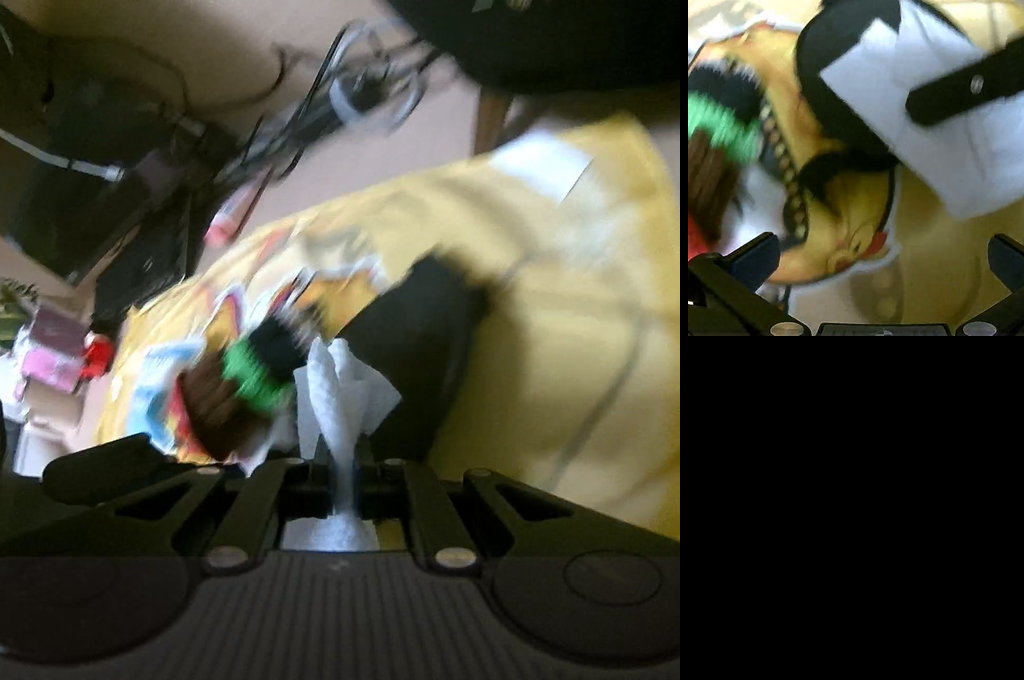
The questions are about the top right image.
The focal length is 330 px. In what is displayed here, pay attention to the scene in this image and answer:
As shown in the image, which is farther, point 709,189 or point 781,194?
point 781,194

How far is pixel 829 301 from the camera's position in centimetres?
17.4

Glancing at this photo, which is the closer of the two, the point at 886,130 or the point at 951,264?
the point at 886,130

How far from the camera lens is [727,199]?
0.541 ft

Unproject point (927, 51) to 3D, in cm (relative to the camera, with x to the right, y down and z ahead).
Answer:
(3.1, -5.1, 13.5)

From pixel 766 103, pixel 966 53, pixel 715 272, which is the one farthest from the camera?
pixel 766 103

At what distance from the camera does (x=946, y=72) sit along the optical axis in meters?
0.134

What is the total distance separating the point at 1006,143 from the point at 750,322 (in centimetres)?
12.5

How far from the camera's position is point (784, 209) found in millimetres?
188

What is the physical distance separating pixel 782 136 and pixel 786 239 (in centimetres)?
6.3

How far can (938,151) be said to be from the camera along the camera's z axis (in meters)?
0.151

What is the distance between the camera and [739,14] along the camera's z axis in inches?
9.21

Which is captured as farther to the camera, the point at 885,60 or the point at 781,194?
the point at 781,194

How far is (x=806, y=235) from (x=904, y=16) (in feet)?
0.414

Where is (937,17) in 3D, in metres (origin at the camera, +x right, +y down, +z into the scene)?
(0.035, -0.067, 0.133)

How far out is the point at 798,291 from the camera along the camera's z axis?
0.573ft

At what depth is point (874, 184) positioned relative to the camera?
19.5cm

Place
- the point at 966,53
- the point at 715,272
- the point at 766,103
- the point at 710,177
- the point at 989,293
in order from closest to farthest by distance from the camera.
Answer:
the point at 715,272, the point at 966,53, the point at 710,177, the point at 989,293, the point at 766,103

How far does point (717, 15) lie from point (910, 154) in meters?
0.199

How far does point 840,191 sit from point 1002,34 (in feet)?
0.596

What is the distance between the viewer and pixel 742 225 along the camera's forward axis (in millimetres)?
185

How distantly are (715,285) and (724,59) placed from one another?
184 millimetres

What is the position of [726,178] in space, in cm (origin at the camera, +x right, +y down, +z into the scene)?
(-6.7, 0.6, 16.1)
